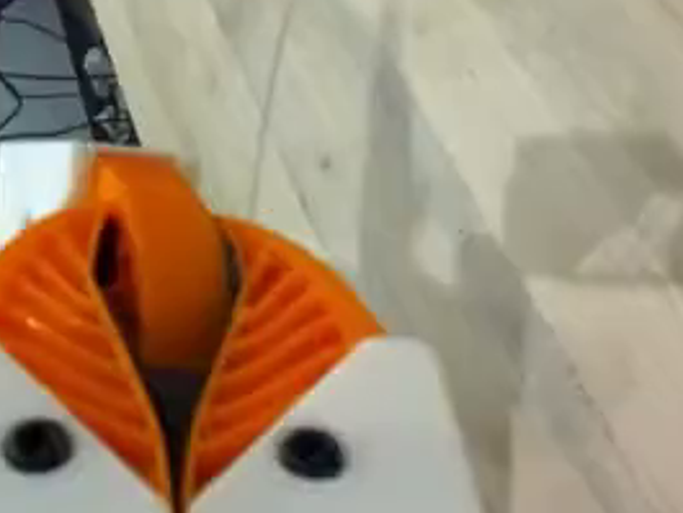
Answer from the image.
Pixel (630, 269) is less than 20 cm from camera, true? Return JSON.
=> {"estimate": false}
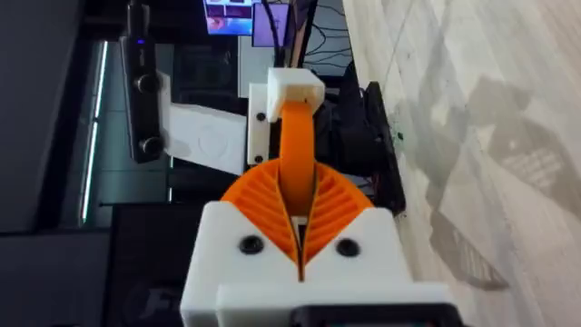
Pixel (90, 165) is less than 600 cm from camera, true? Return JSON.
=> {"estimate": true}
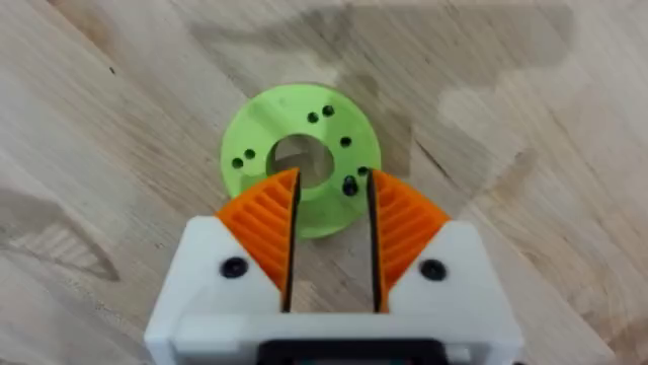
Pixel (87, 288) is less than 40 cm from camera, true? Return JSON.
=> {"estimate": true}
